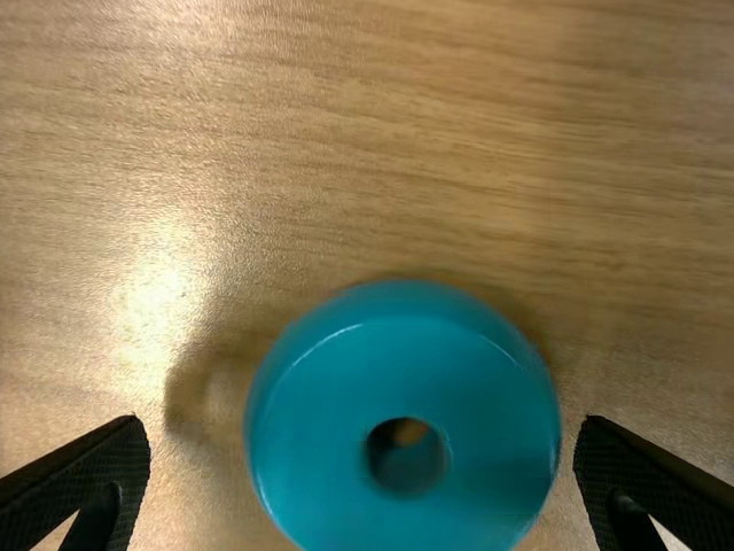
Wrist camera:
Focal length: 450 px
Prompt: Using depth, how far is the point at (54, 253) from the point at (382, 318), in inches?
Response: ~2.9 inches

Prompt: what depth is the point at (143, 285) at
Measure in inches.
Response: ~3.8 inches

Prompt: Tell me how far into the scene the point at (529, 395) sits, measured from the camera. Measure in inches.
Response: ~3.1 inches

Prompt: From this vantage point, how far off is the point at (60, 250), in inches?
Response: ~3.7 inches

